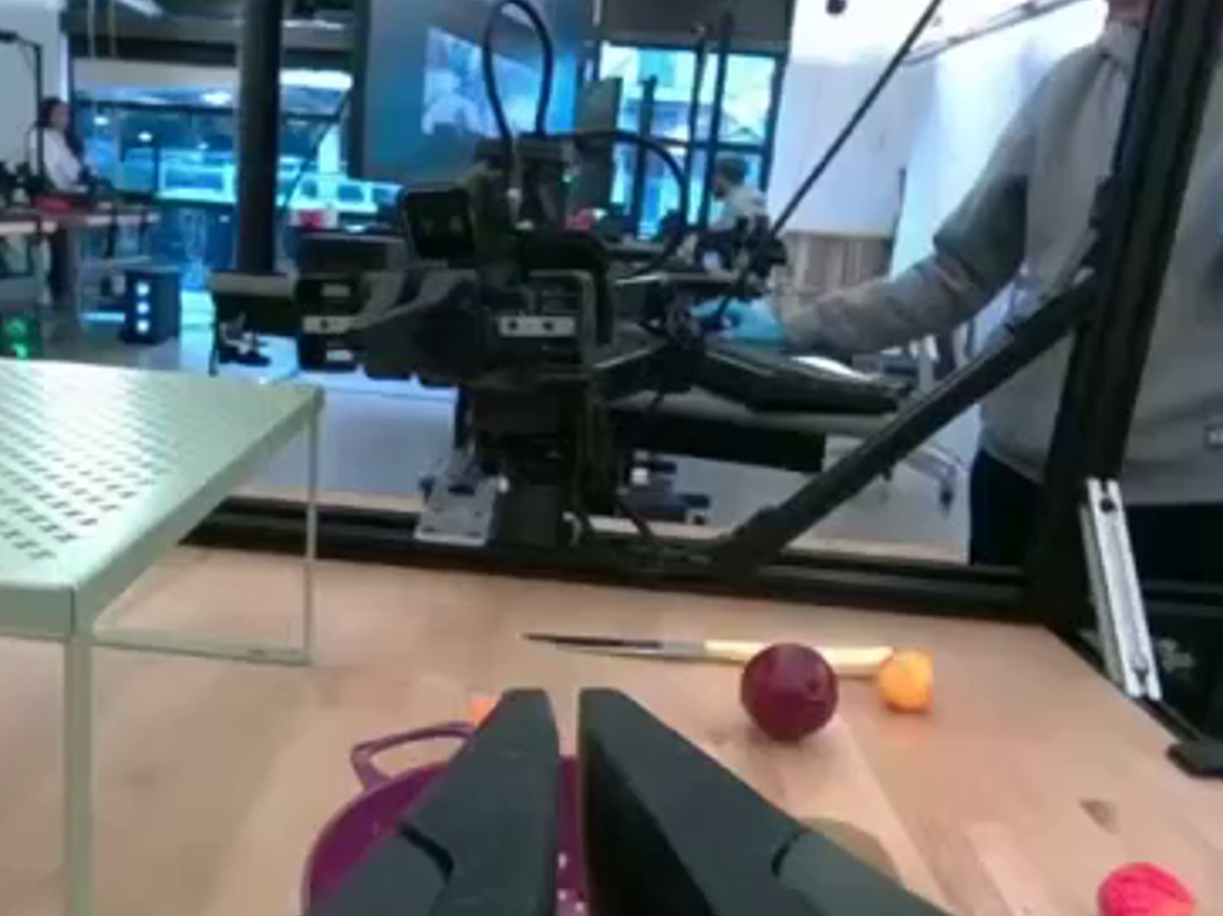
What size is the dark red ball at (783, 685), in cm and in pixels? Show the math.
Physical span ≈ 4.6 cm
Edge pixels: (756, 658), (823, 725)
Span in the image = √((823 - 756)² + (725 - 658)²) = 95 px
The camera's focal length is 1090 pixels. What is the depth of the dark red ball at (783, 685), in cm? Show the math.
Distance = focal length × physical span / span in the image = 1090 × 4.6 / 95 = 52.8 cm
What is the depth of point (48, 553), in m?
0.293
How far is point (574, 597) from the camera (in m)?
0.738
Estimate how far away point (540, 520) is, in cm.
76.8
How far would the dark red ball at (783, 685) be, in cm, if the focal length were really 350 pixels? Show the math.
Distance = focal length × physical span / span in the image = 350 × 4.6 / 95 = 16.9 cm
